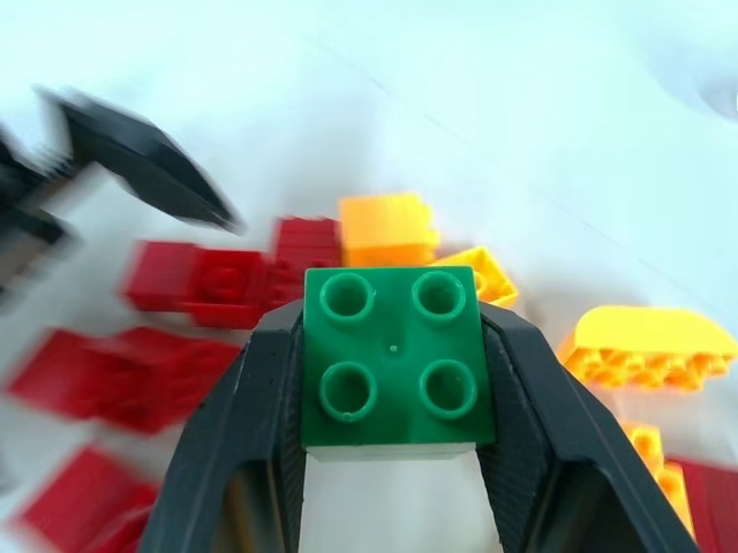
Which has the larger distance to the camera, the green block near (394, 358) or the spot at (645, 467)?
green block near (394, 358)
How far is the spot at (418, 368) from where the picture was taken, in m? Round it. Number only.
0.08
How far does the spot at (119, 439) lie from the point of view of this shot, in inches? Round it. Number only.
7
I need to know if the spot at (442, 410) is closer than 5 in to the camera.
yes
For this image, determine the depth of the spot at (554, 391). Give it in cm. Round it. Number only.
6
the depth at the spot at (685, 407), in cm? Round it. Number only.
18
